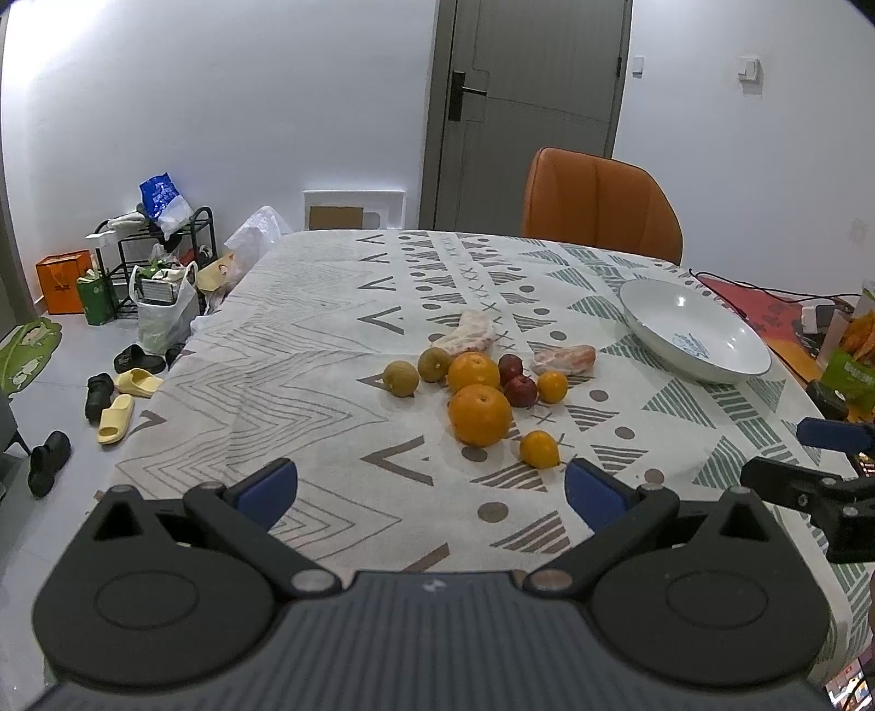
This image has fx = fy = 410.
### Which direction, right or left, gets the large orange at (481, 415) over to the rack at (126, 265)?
Left

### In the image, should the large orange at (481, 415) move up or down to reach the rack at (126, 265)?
Up

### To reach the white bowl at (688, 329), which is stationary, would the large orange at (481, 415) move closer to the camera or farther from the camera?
Farther

